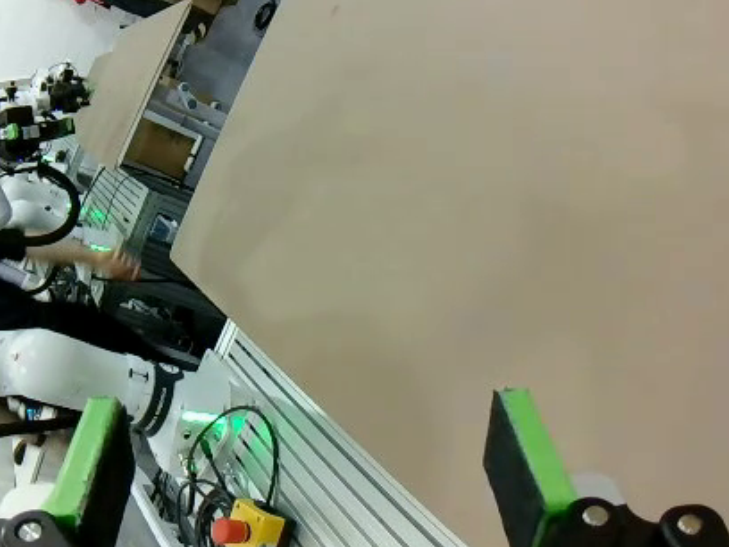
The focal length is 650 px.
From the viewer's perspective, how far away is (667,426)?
0.389 meters

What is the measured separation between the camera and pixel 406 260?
25.60 inches

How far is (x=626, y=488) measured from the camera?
396mm

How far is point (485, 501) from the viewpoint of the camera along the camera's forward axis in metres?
0.481

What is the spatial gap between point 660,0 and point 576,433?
0.359 m

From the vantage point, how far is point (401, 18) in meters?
0.801

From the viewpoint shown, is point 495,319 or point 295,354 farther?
point 295,354

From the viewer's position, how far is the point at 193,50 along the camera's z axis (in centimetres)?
504.7

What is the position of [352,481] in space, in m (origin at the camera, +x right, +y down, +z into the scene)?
(-0.011, 0.264, 0.800)

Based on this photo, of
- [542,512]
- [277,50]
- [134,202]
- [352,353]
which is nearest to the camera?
[542,512]

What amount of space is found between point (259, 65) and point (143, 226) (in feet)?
3.356

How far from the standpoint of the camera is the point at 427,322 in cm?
59.9

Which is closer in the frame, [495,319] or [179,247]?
[495,319]

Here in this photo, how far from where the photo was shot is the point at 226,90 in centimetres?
411.3

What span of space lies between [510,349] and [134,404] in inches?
27.20

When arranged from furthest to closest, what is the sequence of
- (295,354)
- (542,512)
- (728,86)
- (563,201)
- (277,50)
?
(277,50) → (295,354) → (563,201) → (728,86) → (542,512)

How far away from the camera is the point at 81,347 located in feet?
3.059

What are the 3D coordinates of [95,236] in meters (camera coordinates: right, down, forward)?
(-0.933, -0.122, 2.132)

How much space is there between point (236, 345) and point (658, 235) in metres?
0.861

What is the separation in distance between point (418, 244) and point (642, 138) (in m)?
0.248

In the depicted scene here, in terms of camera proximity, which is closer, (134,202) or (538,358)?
(538,358)

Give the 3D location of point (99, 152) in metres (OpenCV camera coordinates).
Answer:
(-0.928, -0.421, 2.129)

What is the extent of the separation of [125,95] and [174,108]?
0.237 meters
